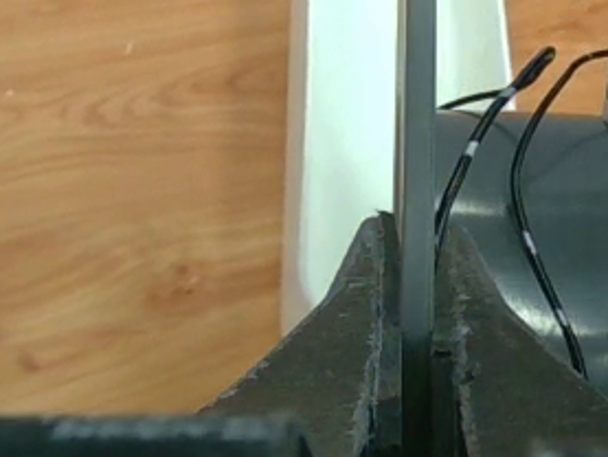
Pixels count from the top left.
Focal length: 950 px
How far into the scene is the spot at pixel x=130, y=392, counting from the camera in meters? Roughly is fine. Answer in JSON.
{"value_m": 0.44}

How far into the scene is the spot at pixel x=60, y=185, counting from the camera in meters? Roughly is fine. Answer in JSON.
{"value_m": 0.48}

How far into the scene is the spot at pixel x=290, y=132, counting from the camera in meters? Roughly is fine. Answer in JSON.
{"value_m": 0.47}

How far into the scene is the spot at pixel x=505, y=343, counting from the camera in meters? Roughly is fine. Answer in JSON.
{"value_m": 0.10}

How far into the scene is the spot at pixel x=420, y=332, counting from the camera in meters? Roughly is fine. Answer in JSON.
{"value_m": 0.10}

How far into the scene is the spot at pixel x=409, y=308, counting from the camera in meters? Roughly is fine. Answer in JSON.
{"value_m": 0.11}

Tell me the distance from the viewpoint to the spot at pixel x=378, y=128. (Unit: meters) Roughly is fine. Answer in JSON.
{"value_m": 0.51}

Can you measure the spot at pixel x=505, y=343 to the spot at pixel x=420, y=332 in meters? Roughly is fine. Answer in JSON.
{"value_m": 0.01}

